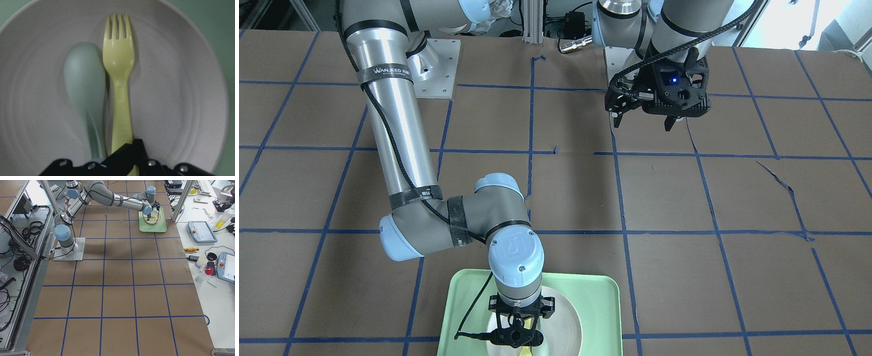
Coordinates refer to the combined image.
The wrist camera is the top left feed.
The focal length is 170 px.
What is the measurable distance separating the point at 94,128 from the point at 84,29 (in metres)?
0.088

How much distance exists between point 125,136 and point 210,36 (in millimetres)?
119

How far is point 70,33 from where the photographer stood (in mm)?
151

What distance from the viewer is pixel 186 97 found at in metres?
0.154

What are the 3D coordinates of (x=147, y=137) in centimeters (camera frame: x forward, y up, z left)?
(15.7, -4.5, -2.7)

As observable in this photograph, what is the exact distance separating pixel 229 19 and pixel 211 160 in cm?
12.7

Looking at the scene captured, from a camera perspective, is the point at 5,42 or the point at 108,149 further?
the point at 108,149

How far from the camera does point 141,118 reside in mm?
157

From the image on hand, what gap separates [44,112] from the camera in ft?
0.507

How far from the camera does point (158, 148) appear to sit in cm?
15.6

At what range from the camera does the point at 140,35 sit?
153 mm

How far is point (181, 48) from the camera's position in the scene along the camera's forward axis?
0.147 meters

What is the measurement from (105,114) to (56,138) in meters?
0.051

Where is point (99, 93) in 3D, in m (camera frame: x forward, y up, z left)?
(0.148, -0.004, 0.016)

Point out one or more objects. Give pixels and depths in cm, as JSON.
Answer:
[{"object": "fork", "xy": [119, 73], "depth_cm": 14.5}, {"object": "spoon", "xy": [84, 84], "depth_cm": 14.3}, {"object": "plate", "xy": [176, 91], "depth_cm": 15.6}]

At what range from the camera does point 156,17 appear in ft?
0.466
